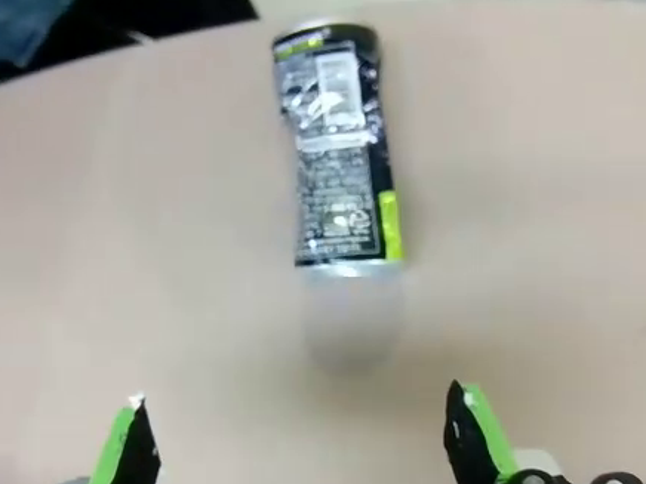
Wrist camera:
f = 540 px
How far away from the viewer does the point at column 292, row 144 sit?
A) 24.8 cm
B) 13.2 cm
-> A
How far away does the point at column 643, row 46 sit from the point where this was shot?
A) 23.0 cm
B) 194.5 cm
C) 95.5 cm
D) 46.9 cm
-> A
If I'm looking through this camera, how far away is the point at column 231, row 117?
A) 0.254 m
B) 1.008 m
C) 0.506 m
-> A
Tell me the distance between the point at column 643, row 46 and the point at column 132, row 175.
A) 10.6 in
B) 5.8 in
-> A
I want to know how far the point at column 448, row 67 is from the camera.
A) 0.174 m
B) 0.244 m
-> B
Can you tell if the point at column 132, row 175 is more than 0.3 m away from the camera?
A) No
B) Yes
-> A
